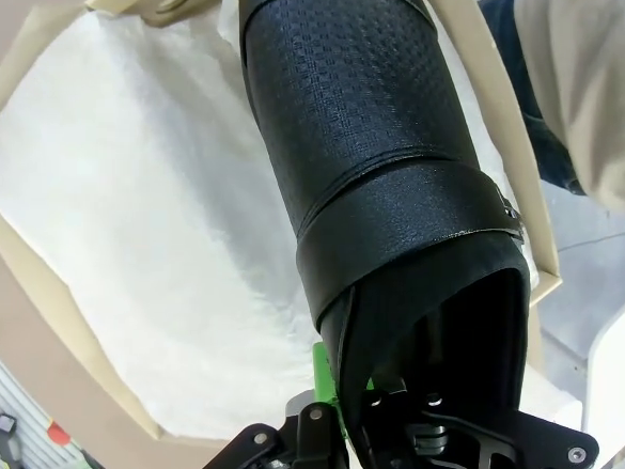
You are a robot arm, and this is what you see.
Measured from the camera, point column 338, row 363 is 0.099 m away.
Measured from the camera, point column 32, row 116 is 0.220 m away.
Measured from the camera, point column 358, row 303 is 0.094 m away.
